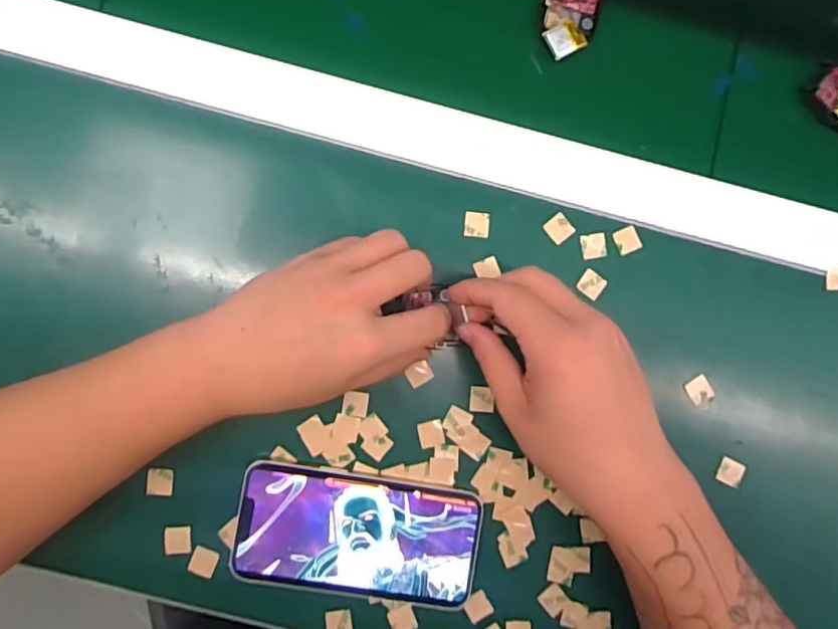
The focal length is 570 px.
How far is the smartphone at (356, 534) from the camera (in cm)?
34.8
